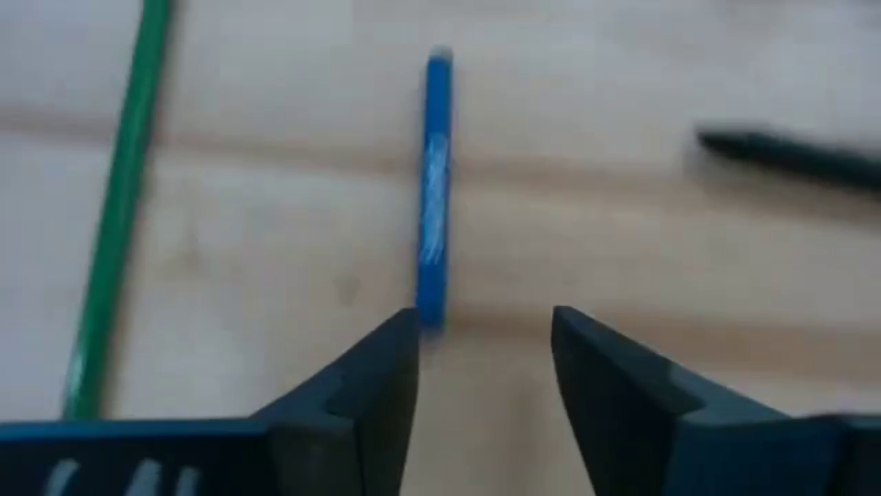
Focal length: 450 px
1. If the blue stick located at (434, 193) started tipping sideways toward the green stick located at (117, 207), which side of the blue stick located at (434, 193), right or left as the camera sees it, would need a brace?
left
2. Nudging the green stick located at (117, 207) sideways with fingers on its left side in the camera's view: toward the gripper or away from the gripper?
toward the gripper
